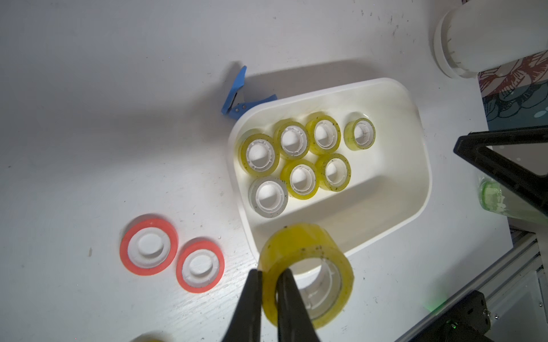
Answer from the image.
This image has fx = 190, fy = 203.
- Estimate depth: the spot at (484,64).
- I'd say 12.2 in.
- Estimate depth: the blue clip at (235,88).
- I'd say 8.6 in.
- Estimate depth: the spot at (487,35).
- I'd say 10.9 in.
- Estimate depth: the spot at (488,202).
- I'd say 14.2 in.
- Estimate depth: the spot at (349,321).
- I'd say 11.0 in.
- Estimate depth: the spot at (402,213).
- I'd say 9.8 in.
